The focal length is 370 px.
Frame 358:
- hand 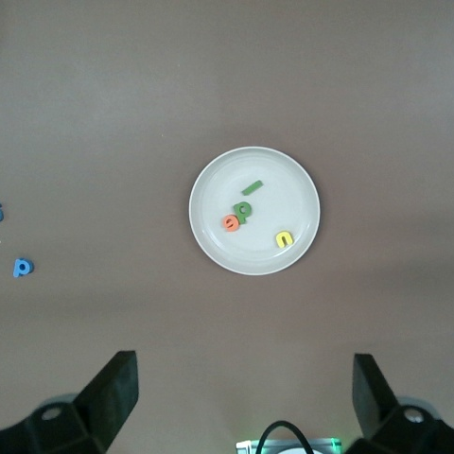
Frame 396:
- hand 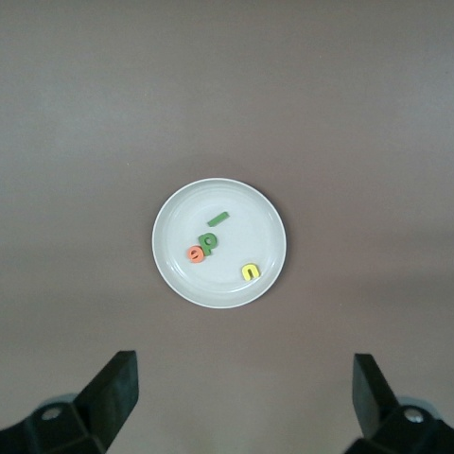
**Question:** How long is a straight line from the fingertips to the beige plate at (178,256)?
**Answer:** 42.2 cm, roughly.

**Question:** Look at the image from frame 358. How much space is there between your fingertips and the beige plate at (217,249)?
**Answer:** It's 42.7 cm.

